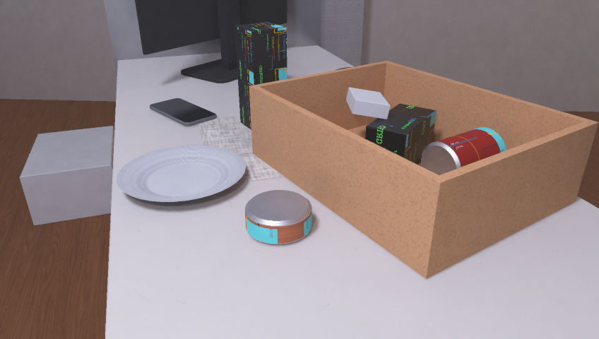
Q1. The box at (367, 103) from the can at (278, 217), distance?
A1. around 26.2 centimeters

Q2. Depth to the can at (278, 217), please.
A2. around 57.6 centimeters

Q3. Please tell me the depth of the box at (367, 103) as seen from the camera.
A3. around 73.6 centimeters

